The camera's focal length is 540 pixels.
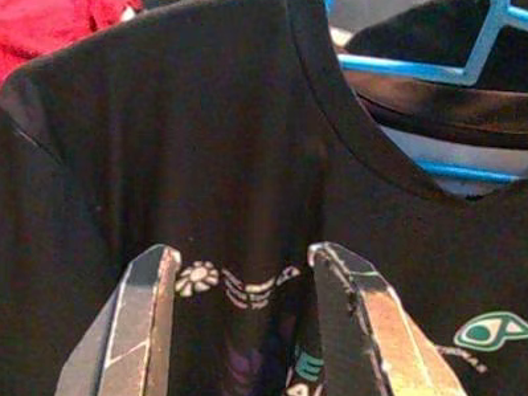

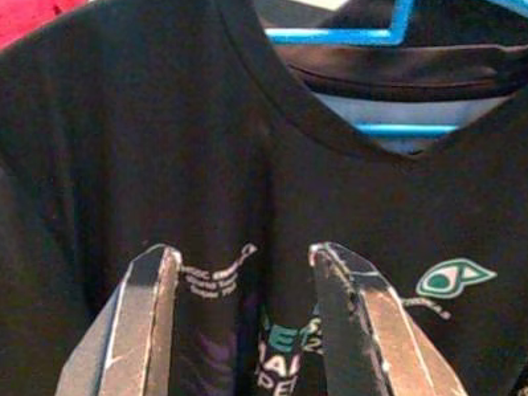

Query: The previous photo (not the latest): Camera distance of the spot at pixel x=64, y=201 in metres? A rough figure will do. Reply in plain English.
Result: Somewhere near 0.27 metres.
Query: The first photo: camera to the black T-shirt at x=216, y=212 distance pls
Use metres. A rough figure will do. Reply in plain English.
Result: Estimated at 0.28 metres.
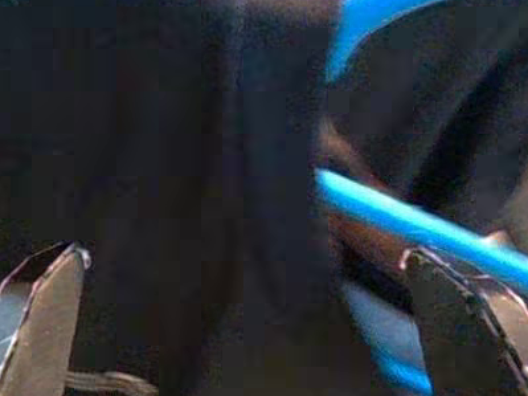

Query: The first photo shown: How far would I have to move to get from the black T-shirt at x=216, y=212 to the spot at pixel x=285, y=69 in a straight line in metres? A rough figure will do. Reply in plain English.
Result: roughly 0.08 metres
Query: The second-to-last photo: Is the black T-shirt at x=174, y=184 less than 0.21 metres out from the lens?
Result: No.
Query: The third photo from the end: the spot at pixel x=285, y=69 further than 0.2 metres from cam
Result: Yes.
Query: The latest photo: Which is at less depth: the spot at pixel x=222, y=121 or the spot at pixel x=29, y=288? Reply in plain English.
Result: Pretty sure it's the spot at pixel x=29, y=288.
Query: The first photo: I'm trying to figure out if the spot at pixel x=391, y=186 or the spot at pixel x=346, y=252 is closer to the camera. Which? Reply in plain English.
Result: The spot at pixel x=346, y=252 is the nearer one.
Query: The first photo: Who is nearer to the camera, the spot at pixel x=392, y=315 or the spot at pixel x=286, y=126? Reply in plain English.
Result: The spot at pixel x=392, y=315, it seems.
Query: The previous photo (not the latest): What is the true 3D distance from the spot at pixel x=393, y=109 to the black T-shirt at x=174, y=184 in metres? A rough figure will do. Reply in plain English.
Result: I'd say 0.12 metres.
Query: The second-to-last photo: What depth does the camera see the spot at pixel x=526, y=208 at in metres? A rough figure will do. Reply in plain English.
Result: Close to 0.33 metres.
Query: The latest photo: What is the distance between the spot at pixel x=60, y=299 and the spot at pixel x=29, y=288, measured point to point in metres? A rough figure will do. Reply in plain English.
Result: About 0.01 metres apart.
